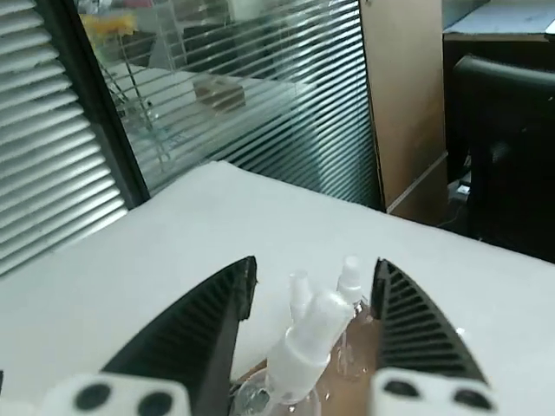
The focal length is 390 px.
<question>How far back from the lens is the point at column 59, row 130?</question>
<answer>64.7 cm.</answer>
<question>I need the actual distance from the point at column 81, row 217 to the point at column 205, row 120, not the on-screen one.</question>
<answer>32.2 cm.</answer>
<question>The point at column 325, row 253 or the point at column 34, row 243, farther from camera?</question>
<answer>The point at column 34, row 243.</answer>
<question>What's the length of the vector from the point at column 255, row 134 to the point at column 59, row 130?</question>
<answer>44.5 cm.</answer>
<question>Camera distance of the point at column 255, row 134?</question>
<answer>96.6 cm.</answer>
